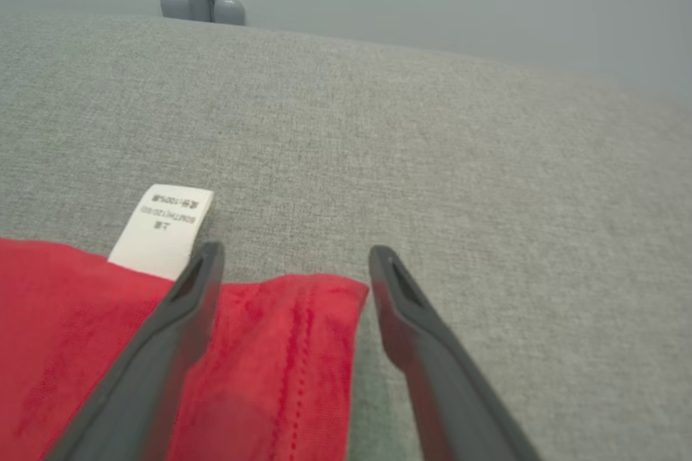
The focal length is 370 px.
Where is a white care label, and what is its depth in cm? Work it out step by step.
Location: (162, 230)
Opposite edges: (143, 272), (177, 186)
Size in pixels = sqrt((177 - 143)**2 + (272 - 186)**2) = 92 px
Physical size ~ 3.0 cm
Depth = focal length * physical size / size in pixels = 370 * 3.0 / 92 = 12.1 cm
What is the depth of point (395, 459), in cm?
9.8
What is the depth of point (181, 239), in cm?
11.6
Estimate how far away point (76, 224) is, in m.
0.127
